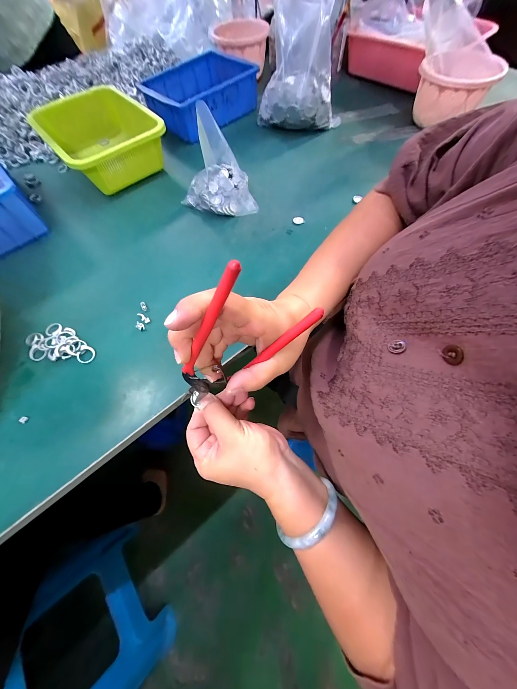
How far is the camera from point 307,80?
0.469 meters

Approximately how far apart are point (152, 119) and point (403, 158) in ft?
1.545

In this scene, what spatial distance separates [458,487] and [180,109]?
71.2 cm

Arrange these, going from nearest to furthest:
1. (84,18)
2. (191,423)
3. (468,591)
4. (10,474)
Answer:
(468,591)
(191,423)
(10,474)
(84,18)

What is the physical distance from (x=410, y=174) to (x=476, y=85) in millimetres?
455

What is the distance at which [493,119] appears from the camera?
0.189 m

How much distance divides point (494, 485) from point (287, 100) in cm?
68.4

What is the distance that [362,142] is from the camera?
1.710 feet

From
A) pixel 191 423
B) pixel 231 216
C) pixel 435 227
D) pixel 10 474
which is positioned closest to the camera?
pixel 435 227

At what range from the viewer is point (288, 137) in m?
0.537

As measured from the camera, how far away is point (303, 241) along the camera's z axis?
398mm

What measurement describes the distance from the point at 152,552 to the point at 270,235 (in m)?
1.043

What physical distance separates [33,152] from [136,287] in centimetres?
47.9

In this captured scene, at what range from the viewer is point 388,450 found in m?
0.156

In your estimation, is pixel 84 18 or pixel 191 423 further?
pixel 84 18

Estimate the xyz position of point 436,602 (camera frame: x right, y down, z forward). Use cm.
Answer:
(9.2, 13.4, 12.1)

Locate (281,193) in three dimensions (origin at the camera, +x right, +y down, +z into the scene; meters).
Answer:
(0.045, -0.291, 0.449)

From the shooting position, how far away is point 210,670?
0.676m

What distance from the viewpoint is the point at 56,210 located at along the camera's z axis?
1.500ft

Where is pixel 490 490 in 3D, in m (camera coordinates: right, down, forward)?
(0.116, 0.073, 0.116)

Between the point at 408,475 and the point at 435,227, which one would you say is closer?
the point at 408,475

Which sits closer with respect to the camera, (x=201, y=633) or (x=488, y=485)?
(x=488, y=485)

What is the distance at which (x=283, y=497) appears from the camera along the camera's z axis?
202mm
